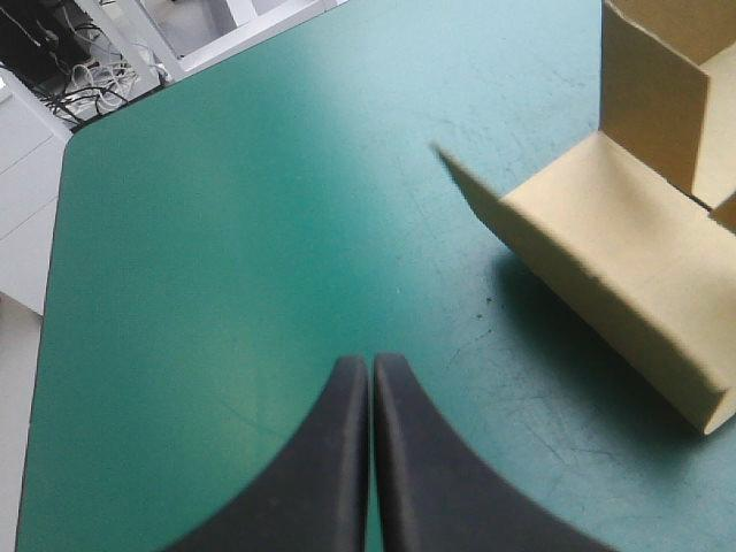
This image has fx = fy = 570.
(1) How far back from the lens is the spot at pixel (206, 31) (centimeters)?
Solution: about 232.3 centimeters
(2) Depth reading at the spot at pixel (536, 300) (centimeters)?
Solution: about 37.4 centimeters
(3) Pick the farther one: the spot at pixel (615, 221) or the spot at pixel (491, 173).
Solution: the spot at pixel (491, 173)
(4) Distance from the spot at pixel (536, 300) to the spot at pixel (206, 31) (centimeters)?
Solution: about 227.9 centimeters
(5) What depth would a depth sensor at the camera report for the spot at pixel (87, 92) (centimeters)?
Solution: about 206.6 centimeters
